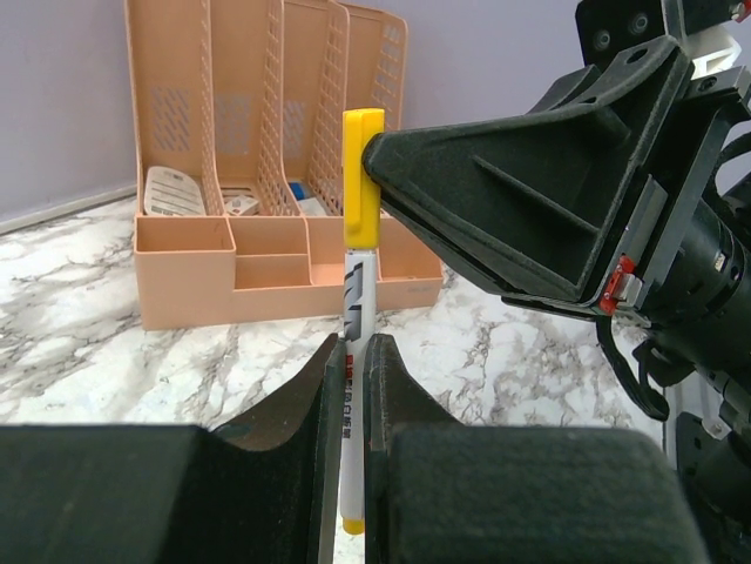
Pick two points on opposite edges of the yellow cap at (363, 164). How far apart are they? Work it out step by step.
Real size: about 3.9 cm
Edge pixels: (363, 109), (363, 248)
Apparent size = 248 - 109 = 139 px
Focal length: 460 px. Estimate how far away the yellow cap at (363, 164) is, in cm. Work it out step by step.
Distance from the camera = focal length * real size / apparent size = 460 * 3.9 / 139 = 12.9 cm
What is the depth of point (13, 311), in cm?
41.7
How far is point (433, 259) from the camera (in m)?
0.558
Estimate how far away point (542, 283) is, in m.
0.147
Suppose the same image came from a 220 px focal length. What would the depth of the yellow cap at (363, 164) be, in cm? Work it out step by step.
Distance from the camera = focal length * real size / apparent size = 220 * 3.9 / 139 = 6.2 cm
